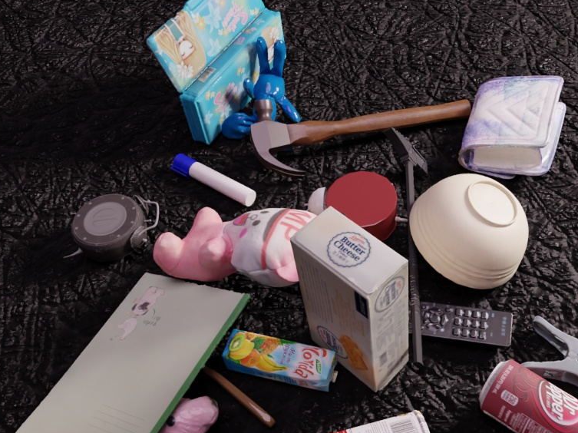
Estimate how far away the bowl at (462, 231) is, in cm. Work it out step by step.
Edge pixels: (410, 231), (529, 231)
Real size parallel to the image plane: about 14.3 cm
Size in pixels = 529 - 410 = 119 px
Focal length: about 700 px
Distance = focal length * real size / size in pixels = 700 * 14.3 / 119 = 84.1 cm
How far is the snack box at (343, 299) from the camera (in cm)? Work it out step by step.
Edge pixels: (326, 208), (379, 390)
Real size parallel to the image plane: about 19.8 cm
Size in pixels = sqrt((379 - 326)^2 + (390 - 208)^2) = 190 px
Distance = focal length * real size / size in pixels = 700 * 19.8 / 190 = 72.9 cm
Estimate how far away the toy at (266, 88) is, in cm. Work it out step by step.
Edge pixels: (283, 41), (224, 136)
Real size parallel to the image plane: about 16.5 cm
Size in pixels = sqrt((283 - 224)^2 + (136 - 41)^2) = 112 px
Distance = focal length * real size / size in pixels = 700 * 16.5 / 112 = 103.1 cm
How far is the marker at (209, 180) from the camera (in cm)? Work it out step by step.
Edge pixels: (173, 159), (254, 201)
Real size parallel to the image plane: about 12.8 cm
Size in pixels = sqrt((254 - 173)^2 + (201 - 159)^2) = 91 px
Distance = focal length * real size / size in pixels = 700 * 12.8 / 91 = 98.5 cm
